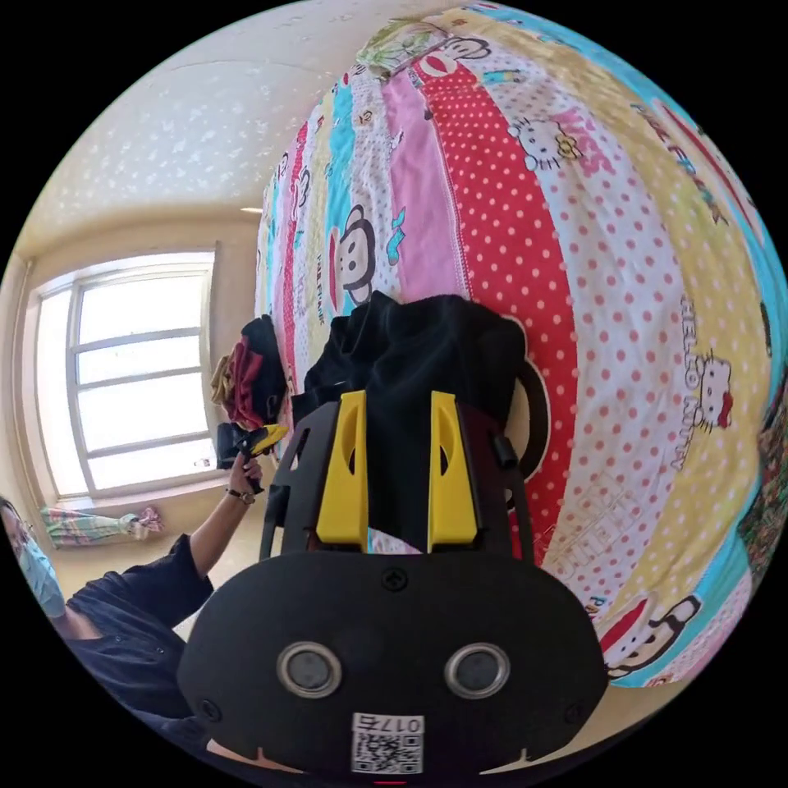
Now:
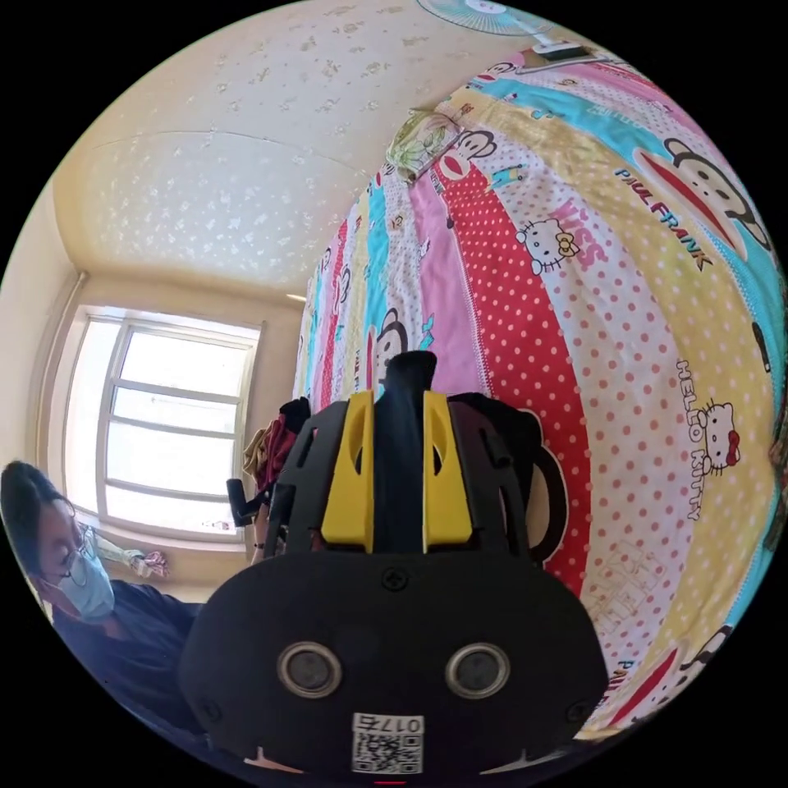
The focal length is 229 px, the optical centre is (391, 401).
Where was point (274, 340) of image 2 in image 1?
[230, 259]
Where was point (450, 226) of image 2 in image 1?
[428, 117]
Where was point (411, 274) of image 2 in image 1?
[380, 167]
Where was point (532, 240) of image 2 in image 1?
[527, 136]
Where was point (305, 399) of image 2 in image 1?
[267, 316]
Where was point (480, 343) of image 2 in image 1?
[459, 239]
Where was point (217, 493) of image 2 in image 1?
[194, 431]
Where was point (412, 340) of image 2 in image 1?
[380, 238]
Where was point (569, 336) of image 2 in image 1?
[564, 240]
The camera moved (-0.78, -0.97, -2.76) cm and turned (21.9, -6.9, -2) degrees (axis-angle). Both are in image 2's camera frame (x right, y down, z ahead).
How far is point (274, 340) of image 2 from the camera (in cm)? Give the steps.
Match in image 1: (230, 259)
Lens distortion: too large to triangulate
Depth ≈ 153.3 cm
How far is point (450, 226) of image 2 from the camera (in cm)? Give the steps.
Match in image 1: (428, 117)
Lens distortion: too large to triangulate
Depth ≈ 32.6 cm
